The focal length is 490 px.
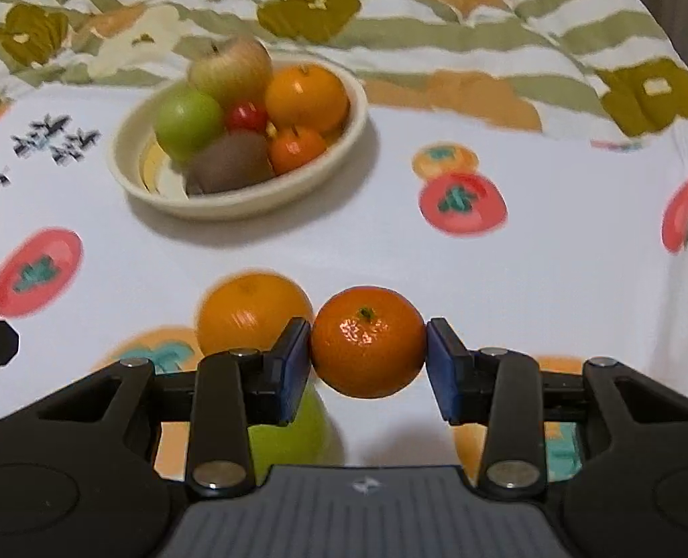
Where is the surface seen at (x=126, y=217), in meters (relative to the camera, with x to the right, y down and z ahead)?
(-0.159, -0.041, 0.339)

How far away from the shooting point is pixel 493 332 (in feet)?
0.85

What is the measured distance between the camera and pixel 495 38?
74.9 centimetres

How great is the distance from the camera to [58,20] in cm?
104.3

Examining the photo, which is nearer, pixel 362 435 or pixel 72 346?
pixel 362 435

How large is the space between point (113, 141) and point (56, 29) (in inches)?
40.95

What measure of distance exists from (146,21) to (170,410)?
117.9 cm

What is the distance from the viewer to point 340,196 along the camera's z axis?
33.4 centimetres

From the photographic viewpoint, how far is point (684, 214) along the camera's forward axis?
267 mm

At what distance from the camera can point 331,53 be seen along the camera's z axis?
83.5 centimetres

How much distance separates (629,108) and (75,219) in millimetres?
758

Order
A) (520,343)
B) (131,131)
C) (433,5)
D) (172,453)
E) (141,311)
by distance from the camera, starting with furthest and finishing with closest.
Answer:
(433,5) > (131,131) > (141,311) > (520,343) > (172,453)

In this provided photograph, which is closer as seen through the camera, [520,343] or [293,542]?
[293,542]

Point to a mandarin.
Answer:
(368, 342)

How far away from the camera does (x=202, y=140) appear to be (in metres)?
0.34

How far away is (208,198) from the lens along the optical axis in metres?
0.30

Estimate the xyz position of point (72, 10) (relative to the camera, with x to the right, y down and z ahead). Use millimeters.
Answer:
(-765, -709, 1083)

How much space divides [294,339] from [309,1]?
1.03 metres
